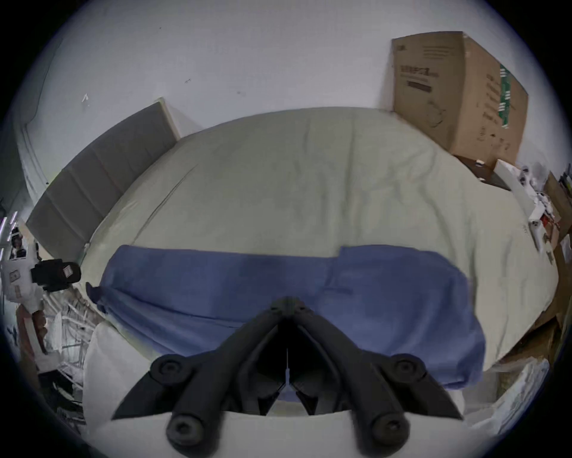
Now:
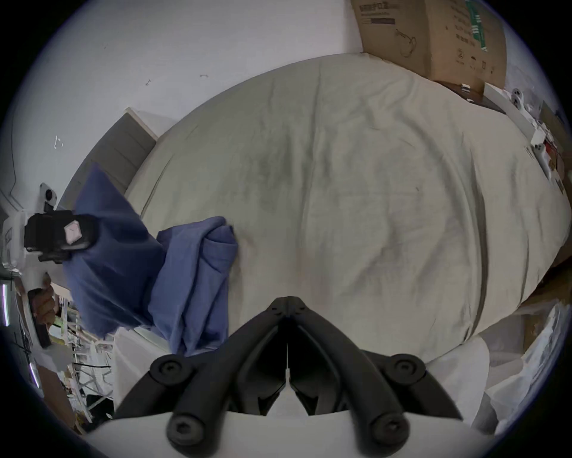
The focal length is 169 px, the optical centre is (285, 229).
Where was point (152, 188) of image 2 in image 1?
[168, 191]
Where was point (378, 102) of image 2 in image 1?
[405, 174]
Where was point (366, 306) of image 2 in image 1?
hidden
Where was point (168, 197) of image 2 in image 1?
[186, 209]
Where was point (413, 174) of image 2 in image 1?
[425, 252]
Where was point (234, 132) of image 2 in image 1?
[267, 166]
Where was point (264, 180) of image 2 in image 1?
[297, 229]
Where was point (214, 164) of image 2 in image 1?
[243, 193]
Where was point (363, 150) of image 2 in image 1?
[389, 222]
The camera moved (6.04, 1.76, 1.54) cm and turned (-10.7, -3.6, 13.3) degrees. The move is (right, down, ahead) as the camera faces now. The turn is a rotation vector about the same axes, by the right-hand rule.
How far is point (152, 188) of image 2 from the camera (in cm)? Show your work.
In image 1: (168, 191)
Lens distortion: too large to triangulate
Estimated depth ≈ 42.3 cm
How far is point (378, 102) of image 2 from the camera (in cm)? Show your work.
In image 1: (405, 174)
Lens distortion: too large to triangulate
Estimated depth ≈ 24.5 cm
